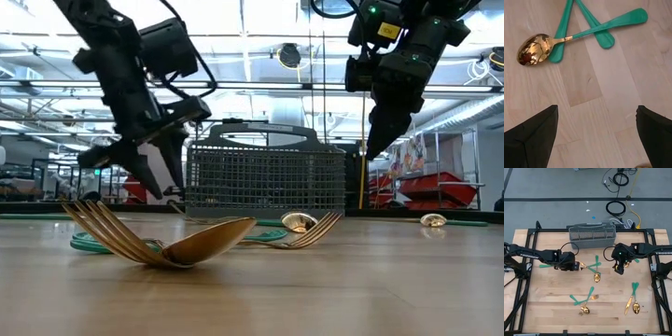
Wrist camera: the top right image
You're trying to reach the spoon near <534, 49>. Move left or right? Left.
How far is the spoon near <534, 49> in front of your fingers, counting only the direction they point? 12.4 centimeters.
